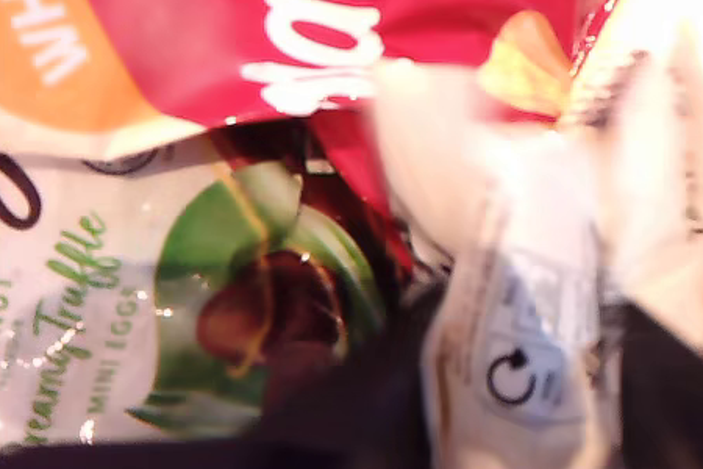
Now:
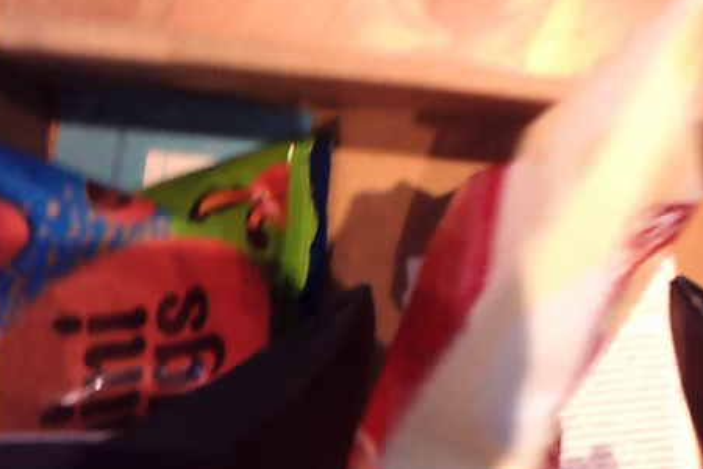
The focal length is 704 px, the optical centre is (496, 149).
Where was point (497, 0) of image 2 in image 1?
out of view
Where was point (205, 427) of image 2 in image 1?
on the gripper
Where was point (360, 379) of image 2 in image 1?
on the gripper
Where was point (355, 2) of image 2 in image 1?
out of view
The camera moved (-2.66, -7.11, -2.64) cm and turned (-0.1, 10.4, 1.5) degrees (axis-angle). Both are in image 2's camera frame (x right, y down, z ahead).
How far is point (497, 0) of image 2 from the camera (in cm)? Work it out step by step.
Same point in image 1: out of view, so can't triangulate
Estimated depth ≈ 20.5 cm
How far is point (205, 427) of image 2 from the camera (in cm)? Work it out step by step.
Same point in image 1: it moves with the camera, so can't triangulate
Estimated depth ≈ 8.3 cm
